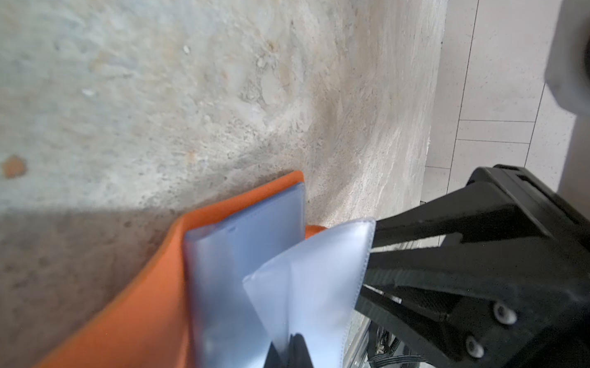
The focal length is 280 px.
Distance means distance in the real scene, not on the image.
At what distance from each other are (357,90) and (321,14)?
0.213 feet

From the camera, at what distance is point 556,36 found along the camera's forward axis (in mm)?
86

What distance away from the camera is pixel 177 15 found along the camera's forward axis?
7.2 centimetres

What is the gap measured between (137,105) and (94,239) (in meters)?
0.03

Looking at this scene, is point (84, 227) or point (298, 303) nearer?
point (84, 227)

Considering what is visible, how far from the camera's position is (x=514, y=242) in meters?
0.10

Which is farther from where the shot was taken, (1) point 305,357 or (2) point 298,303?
(2) point 298,303

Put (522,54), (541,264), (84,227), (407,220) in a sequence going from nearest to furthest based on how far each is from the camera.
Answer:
(84,227) → (541,264) → (407,220) → (522,54)

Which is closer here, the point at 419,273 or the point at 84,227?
the point at 84,227

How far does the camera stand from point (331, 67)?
154 mm

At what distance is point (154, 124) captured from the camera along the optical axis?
2.79 inches

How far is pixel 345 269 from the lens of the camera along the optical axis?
0.11 meters

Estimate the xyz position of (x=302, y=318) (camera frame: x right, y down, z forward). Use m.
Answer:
(0.003, 0.048, 0.103)

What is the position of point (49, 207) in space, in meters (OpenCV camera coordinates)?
(-0.050, 0.004, 0.054)

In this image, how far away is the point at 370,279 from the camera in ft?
0.36

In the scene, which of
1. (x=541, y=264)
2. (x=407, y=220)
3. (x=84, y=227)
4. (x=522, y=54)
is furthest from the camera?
(x=522, y=54)

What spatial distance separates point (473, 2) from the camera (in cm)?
54.5

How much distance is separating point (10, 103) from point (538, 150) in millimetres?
728

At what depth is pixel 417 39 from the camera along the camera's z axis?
1.111 ft

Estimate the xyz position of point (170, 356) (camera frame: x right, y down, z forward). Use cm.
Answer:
(-3.5, 4.6, 7.6)

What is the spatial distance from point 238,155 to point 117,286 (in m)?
0.05

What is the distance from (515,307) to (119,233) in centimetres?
12.2

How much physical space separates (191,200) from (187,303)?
0.094 feet
